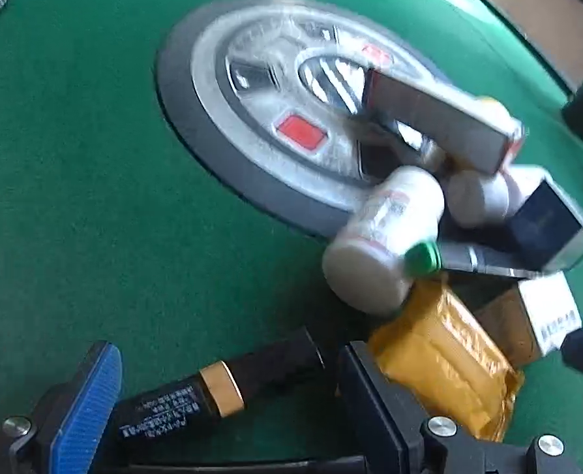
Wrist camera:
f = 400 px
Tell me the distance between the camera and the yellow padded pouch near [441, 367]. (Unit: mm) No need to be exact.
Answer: 127
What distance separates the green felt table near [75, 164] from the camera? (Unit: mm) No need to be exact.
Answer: 155
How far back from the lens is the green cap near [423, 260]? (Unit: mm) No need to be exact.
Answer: 130
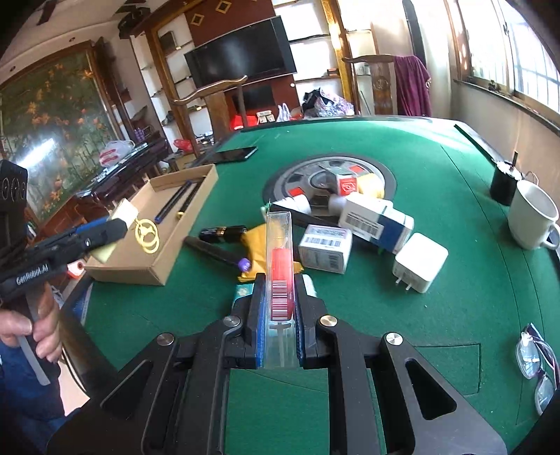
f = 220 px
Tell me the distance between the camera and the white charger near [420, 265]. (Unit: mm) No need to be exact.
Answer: 168
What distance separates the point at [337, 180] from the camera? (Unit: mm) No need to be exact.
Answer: 248
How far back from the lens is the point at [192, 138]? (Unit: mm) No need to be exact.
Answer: 932
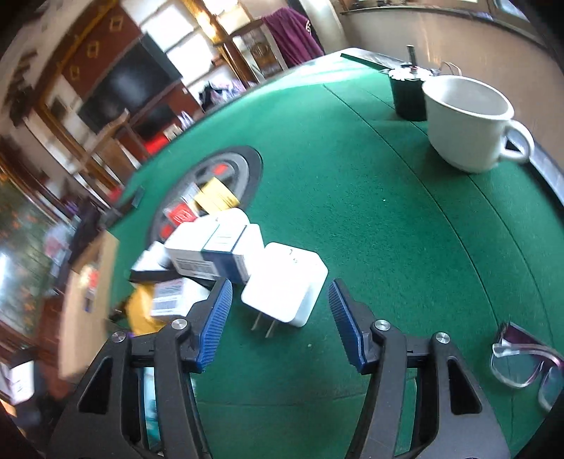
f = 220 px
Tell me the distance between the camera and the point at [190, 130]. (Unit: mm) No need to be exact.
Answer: 592
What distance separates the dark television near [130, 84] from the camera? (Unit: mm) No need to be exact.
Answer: 1377
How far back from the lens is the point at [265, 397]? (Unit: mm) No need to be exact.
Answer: 124
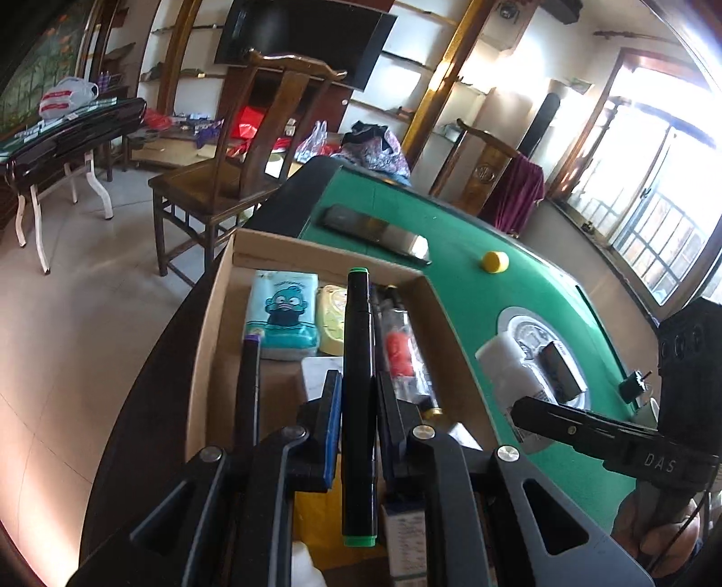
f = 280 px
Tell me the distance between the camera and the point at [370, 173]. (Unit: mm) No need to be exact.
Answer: 574
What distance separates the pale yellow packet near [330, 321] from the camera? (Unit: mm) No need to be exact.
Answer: 207
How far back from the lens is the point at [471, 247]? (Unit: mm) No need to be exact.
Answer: 505
